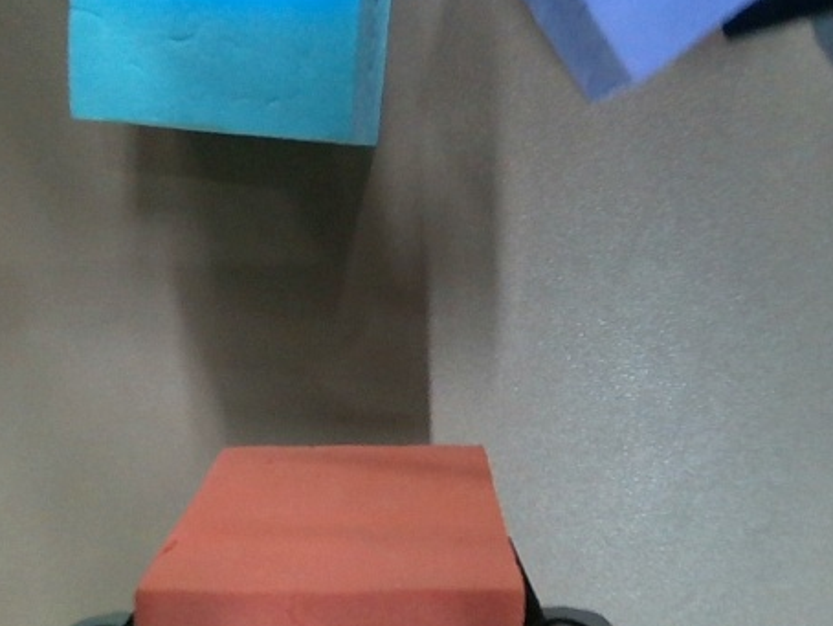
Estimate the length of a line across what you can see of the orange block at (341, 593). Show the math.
Physical size ≈ 5.8 cm
Edges: (138, 593), (522, 593)
Size in the image = 522 − 138 = 384 px
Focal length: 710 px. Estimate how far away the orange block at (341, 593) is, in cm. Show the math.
Depth = focal length × physical size ÷ size in the image = 710 × 5.8 ÷ 384 = 10.7 cm
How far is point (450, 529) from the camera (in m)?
0.129
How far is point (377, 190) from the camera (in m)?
0.205
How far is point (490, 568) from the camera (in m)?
0.115
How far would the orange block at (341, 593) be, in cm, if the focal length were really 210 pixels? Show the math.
Depth = focal length × physical size ÷ size in the image = 210 × 5.8 ÷ 384 = 3.2 cm
